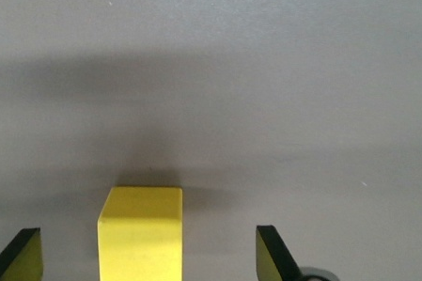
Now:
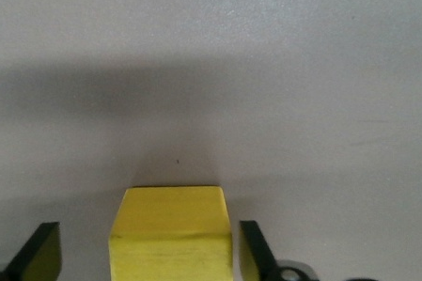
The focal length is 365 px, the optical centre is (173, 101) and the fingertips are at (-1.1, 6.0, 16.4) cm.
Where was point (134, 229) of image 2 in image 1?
[117, 217]
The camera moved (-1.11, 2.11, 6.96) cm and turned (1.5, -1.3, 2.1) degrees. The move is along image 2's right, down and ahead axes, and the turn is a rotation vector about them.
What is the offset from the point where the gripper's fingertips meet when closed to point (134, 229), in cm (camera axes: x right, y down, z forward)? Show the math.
In image 1: (117, 217)
Lens distortion: small
Without the rotation = (117, 217) rotated by (-1.5, 1.3, -2.1) degrees = (129, 229)
Shift in x = 129 − 134 = -5 px, too small to triangulate
Depth by eye ≈ 14.4 cm
Right of the camera = (x − centre x) × depth ÷ focal length = (134 − 173) × 14.4 ÷ 365 = -1.5 cm
Down from the camera = (y − centre y) × depth ÷ focal length = (229 − 101) × 14.4 ÷ 365 = 5.0 cm
Offset = (right, down, depth) − fingertips = (-1.5, 5.0, 14.4) − (-1.1, 6.0, 16.4) = (-0.4, -1.0, -2.0) cm
Between the fingers? maybe
